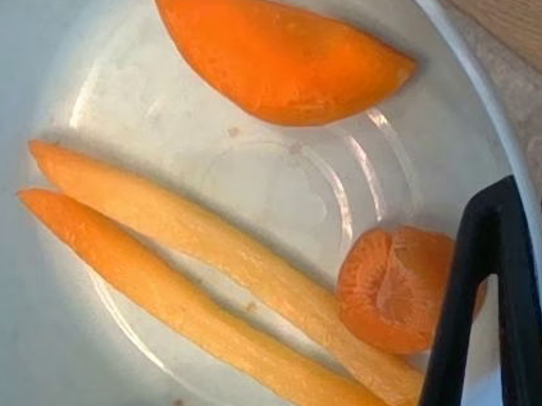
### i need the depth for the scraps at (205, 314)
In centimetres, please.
16.2 cm

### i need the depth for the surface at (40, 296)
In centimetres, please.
17.2 cm

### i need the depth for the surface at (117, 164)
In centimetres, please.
16.7 cm

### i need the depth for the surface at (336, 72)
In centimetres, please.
13.9 cm

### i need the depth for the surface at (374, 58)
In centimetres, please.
13.8 cm

